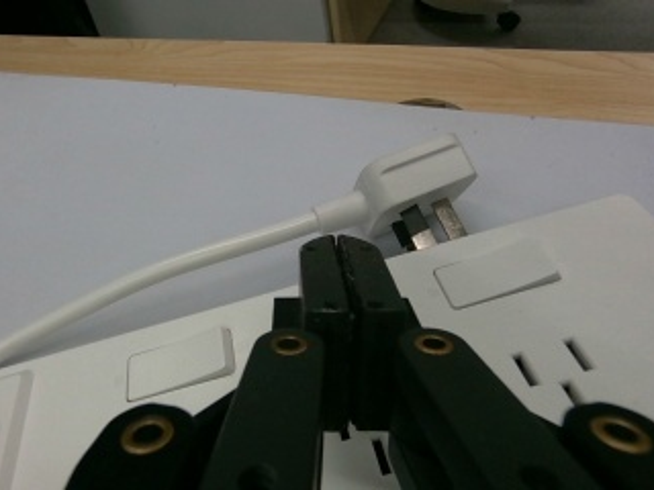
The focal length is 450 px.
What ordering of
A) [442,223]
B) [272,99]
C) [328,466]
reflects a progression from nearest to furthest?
[328,466], [442,223], [272,99]

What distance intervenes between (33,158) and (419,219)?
0.224 meters

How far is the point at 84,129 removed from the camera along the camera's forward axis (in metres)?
0.255

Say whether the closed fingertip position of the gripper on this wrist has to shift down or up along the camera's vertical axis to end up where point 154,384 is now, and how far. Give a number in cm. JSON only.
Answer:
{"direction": "down", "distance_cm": 3.0}

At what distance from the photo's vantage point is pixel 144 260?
7.03 inches

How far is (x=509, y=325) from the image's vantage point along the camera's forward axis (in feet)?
0.367

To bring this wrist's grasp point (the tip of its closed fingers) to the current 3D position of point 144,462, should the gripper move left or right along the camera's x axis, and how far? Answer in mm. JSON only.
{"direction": "left", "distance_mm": 23}

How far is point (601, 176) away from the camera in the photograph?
17.4 cm

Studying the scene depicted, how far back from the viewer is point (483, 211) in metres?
0.171

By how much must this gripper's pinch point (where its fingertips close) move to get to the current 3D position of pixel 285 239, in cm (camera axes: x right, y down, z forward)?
(-1.5, -0.8, 3.5)

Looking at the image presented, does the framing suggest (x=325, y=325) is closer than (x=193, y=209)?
Yes

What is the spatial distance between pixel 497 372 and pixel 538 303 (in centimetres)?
2.2

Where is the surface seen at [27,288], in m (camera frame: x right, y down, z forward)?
(-0.126, 0.018, 0.177)

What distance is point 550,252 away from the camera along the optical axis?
0.409 feet

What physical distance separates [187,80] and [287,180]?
176 millimetres

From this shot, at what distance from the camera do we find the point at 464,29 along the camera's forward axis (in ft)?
5.024

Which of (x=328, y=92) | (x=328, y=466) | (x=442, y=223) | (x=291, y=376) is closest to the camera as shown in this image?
(x=291, y=376)

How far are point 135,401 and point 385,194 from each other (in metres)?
0.092

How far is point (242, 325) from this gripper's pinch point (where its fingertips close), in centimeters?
3.1

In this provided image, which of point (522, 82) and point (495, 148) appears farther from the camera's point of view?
point (522, 82)

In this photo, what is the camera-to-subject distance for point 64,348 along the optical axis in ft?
0.510

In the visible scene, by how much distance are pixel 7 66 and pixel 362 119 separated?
37.5 cm

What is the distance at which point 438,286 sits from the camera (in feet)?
0.398

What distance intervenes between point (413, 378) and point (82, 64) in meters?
0.415

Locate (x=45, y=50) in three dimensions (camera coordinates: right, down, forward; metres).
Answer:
(-0.269, -0.187, 0.404)

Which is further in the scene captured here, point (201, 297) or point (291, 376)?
point (201, 297)

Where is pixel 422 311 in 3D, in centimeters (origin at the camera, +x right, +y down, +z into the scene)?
(2.4, 1.7, 11.7)
